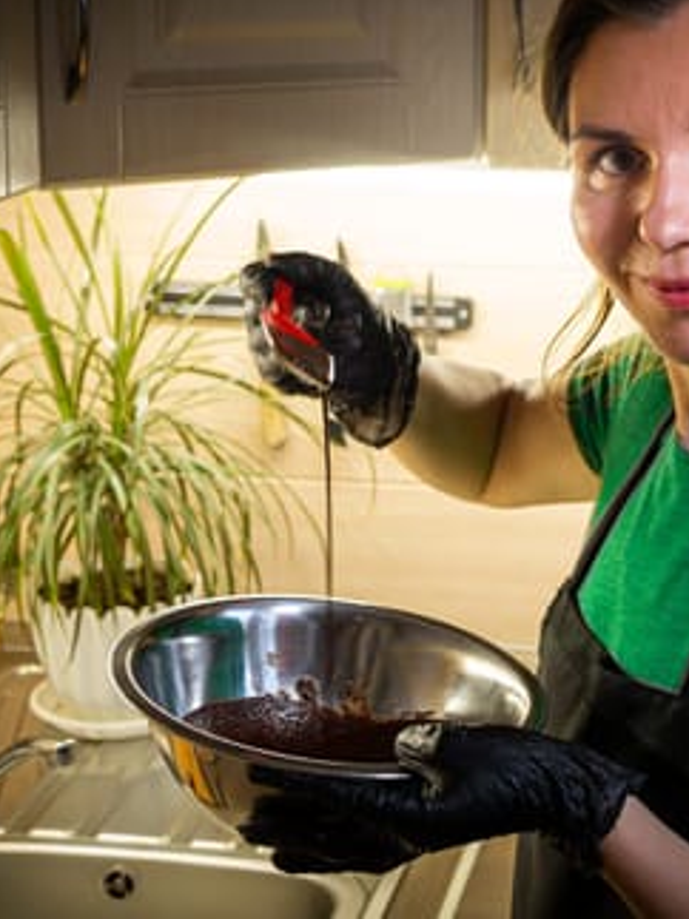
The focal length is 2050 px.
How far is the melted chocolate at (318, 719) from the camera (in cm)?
148.4
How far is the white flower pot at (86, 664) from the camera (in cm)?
215.2
